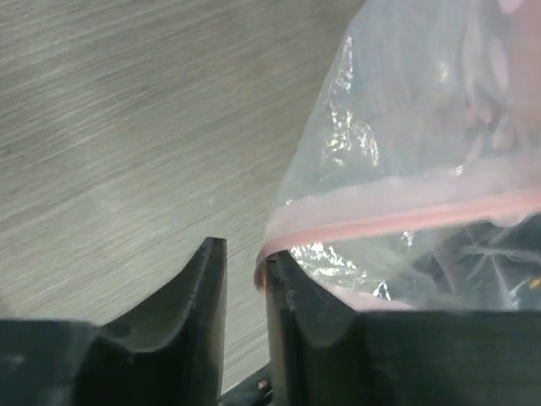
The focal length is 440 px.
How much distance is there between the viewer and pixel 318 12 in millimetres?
384

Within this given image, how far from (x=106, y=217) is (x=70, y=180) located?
0.04 m

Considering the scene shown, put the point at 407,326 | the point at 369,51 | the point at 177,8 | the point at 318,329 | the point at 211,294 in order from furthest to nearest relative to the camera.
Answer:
1. the point at 369,51
2. the point at 177,8
3. the point at 211,294
4. the point at 318,329
5. the point at 407,326

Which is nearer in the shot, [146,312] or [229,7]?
[146,312]

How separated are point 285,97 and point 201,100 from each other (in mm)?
78

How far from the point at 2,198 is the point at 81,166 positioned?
0.184 feet

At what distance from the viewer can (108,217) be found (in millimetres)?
328

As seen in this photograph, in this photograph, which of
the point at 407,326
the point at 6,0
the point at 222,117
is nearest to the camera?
the point at 407,326

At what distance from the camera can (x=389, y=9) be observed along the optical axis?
42.0 cm

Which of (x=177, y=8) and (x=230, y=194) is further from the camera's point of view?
(x=230, y=194)

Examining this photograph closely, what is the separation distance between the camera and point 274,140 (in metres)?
0.38

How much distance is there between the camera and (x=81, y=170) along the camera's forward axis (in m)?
0.31

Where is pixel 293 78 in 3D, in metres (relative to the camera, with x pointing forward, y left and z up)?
(0.383, -0.020, 0.110)

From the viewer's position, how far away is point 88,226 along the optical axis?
1.056 feet

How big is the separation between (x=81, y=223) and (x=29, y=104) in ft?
0.30

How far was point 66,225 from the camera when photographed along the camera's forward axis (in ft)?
1.03

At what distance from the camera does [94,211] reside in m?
0.32

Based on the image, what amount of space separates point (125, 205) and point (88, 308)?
0.09 m

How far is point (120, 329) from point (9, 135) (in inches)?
10.69

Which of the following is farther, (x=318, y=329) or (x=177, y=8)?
(x=177, y=8)

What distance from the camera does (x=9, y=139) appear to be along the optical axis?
287 mm

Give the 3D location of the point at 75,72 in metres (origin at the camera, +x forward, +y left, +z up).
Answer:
(0.300, 0.139, 0.093)

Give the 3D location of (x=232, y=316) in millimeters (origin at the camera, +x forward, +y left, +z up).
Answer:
(395, 35, -103)
